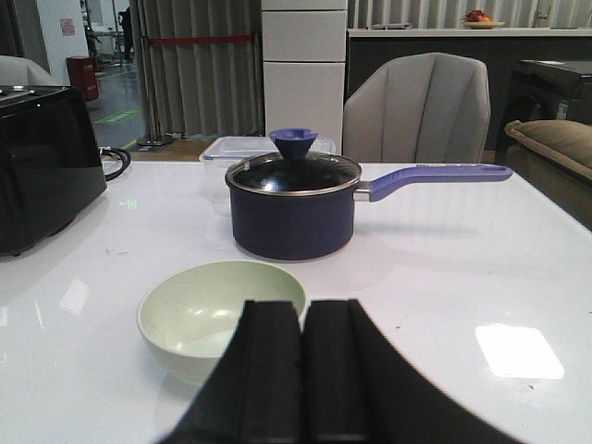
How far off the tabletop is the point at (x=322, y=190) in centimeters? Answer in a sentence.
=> It's 9.0 cm up.
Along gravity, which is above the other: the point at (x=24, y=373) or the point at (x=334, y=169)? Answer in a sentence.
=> The point at (x=334, y=169) is higher.
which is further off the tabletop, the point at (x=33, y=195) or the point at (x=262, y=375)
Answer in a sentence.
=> The point at (x=262, y=375) is higher.
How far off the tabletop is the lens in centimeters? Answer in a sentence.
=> It's 26.5 cm up.
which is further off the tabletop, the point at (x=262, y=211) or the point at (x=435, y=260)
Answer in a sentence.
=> The point at (x=262, y=211) is higher.
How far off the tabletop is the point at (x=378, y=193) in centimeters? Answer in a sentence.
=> Its height is 6.9 cm.
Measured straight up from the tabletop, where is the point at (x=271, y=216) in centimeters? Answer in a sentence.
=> It's 6.0 cm up.
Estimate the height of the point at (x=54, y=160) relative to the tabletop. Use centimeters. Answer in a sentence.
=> Its height is 9.7 cm.
